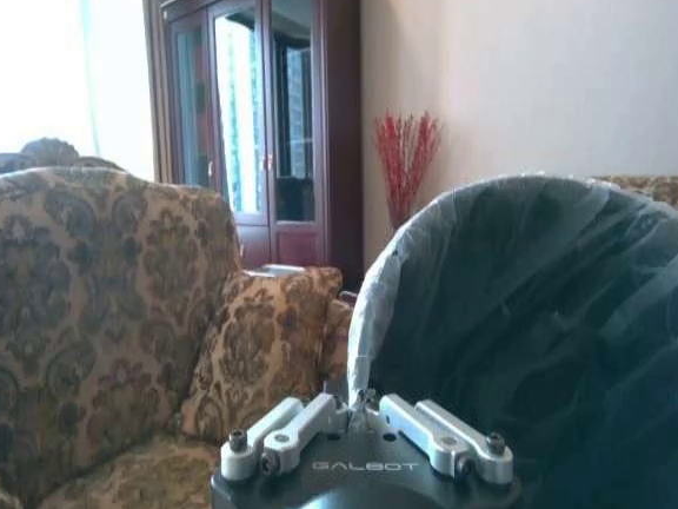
### Which one is closer to the lens, the point @ <539, 330> or point <373, 230>, in this image? Answer in JSON.
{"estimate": "point @ <539, 330>"}

### distance camera point <143, 33>
In feet, please. Answer in JSON.
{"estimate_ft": 10.0}

### Calculate the distance from the point @ <539, 330> to point <26, 330>. In feet, please. Answer in JSON.
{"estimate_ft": 3.3}

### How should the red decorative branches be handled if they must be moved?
Gently, supporting them from the base.

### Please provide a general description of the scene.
The photo shows an indoor living area with an ornately patterned sofa and matching cushion on the left, and a large dark rounded object with a translucent plastic covering on the right. Behind them stand a dark wooden cabinet with glass panels and an arrangement of red branches against a pale wall. A gripper with silver-coloured fingers is visible at the bottom edge.

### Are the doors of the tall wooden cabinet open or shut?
They appear shut.

